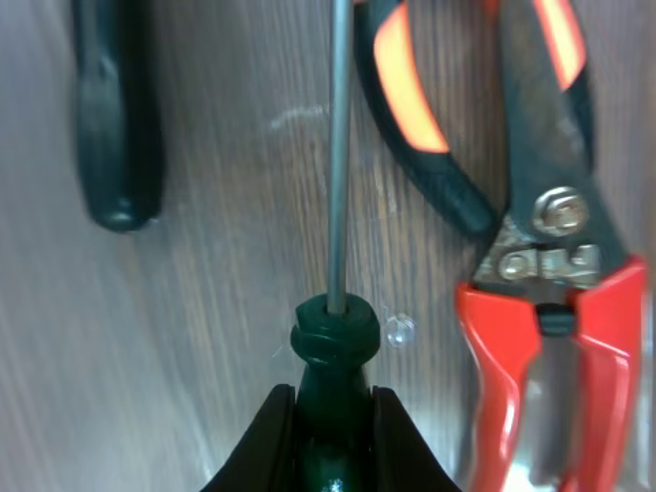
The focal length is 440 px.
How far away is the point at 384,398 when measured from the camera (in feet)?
0.248

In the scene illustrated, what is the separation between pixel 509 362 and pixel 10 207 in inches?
6.18

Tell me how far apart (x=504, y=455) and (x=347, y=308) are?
9.2cm

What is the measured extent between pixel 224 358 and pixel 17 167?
0.285 feet

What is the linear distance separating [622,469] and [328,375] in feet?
0.508

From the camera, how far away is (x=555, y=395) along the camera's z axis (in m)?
0.156

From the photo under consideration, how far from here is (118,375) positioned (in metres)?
0.152

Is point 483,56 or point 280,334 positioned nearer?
point 483,56

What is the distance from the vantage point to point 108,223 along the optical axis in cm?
11.6

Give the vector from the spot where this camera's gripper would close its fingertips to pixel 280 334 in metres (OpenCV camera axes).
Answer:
(-0.016, -0.005, 0.053)

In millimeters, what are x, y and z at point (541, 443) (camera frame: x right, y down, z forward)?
(79, 73, 161)

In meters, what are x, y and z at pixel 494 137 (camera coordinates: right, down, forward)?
(0.049, -0.032, 0.131)

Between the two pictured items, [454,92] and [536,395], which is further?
[536,395]

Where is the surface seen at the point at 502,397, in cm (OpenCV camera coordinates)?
(5.2, 4.5, 13.1)

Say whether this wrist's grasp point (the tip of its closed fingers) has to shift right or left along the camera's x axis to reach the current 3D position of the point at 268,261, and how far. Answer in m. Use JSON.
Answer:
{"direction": "left", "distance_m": 0.020}

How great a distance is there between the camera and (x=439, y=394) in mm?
155

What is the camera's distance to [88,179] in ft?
0.365

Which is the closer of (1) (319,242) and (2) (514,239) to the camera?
(2) (514,239)

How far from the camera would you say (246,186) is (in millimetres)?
135

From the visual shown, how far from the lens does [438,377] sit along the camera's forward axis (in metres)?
0.153

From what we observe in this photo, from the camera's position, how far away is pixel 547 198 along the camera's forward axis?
114mm

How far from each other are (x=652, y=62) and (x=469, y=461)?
14.4 centimetres

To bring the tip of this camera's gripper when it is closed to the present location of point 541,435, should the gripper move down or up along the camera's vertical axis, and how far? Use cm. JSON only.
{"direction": "down", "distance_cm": 3.5}

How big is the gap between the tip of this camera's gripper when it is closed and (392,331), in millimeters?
58

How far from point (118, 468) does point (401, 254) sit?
130mm
